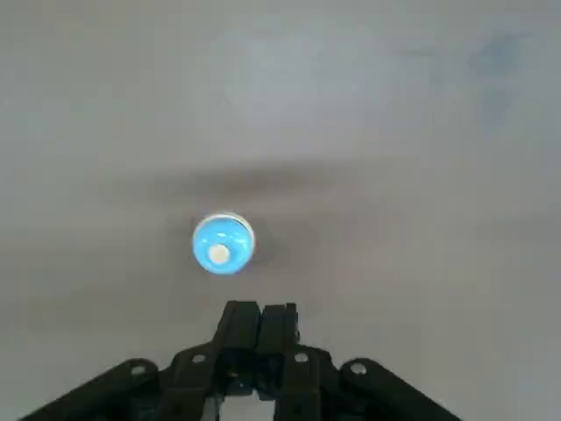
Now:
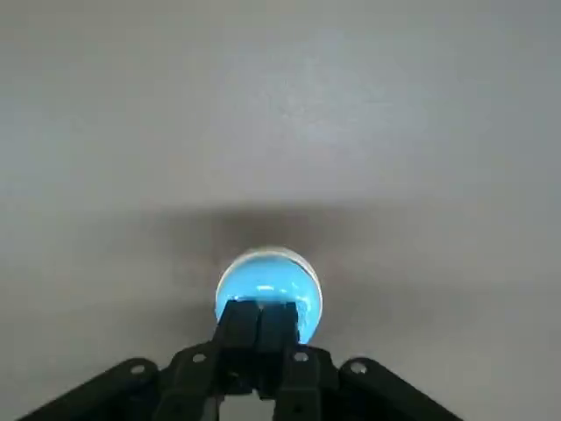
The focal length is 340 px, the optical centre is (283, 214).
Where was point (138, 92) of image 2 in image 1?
[141, 123]
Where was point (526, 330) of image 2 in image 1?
[368, 256]
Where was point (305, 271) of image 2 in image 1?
[242, 226]
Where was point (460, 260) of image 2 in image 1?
[331, 219]
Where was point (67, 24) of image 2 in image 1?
[97, 83]
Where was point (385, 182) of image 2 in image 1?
[287, 175]
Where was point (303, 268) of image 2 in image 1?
[241, 224]
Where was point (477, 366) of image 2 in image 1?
[342, 277]
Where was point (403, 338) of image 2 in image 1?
[301, 262]
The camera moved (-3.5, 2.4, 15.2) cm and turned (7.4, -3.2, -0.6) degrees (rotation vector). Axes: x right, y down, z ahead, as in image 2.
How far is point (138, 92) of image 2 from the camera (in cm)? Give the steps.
In image 1: (141, 123)
Lens distortion: small
Without the rotation = (141, 123) rotated by (-7.4, 3.2, 0.6) degrees = (167, 169)
Shift in y = 169 - 92 = 77 px
Pixels from centre = 169 - 214 = -45 px
Depth = (focal length * move down - pixels from centre * move ahead) / shift = (340 * 2.4 - (-45) * 15.2) / 77 = (816 - (-684)) / 77 = 1500 / 77 = 19.5 cm
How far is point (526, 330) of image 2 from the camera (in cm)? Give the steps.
In image 1: (368, 256)
Lens distortion: small
Without the rotation = (368, 256) rotated by (-7.4, 3.2, 0.6) degrees = (390, 304)
Shift in x = 390 - 526 = -136 px
Pixels from centre = 390 - 283 = 107 px
Depth = (focal length * move right - pixels from centre * move ahead) / shift = (340 * (-3.5) - 107 * 15.2) / (-136) = (-1190 - 1626.4) / (-136) = -2816.4 / (-136) = 20.7 cm
